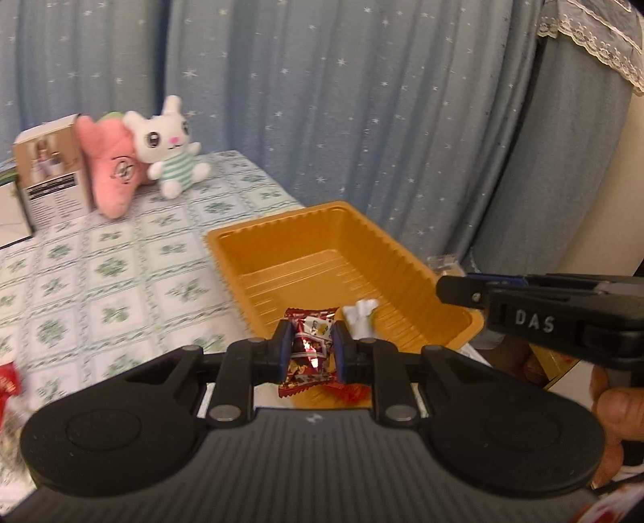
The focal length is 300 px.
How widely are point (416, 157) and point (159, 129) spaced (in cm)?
87.3

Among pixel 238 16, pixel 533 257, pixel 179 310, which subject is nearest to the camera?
pixel 179 310

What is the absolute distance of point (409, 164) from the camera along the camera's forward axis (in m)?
1.037

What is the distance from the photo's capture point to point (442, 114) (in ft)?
2.972

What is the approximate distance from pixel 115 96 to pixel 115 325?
55.4 centimetres

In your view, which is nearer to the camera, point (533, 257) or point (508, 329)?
point (508, 329)

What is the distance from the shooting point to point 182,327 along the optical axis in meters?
0.313

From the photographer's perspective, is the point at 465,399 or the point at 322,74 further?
the point at 322,74

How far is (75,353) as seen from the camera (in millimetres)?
251

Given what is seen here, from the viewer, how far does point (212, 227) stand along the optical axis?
0.462m

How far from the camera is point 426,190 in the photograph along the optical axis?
3.529 ft

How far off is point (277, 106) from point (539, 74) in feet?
3.013

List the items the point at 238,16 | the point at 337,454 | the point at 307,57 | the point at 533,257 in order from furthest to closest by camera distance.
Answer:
the point at 533,257
the point at 307,57
the point at 238,16
the point at 337,454

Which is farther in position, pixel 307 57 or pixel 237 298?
pixel 307 57

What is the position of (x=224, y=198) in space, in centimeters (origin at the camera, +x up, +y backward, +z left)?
(10.4, -54.0, 16.7)

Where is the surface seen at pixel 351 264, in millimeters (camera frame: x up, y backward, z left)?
(-15, -431, -55)

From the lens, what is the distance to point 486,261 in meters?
1.080

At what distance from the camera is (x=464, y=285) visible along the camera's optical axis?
164 millimetres

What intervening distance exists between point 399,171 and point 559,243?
686mm

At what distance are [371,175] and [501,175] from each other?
1.785 ft

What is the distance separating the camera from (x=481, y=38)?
696mm

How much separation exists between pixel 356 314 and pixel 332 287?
68 millimetres

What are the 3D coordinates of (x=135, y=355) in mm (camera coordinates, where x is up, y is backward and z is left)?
(-109, -272, 194)
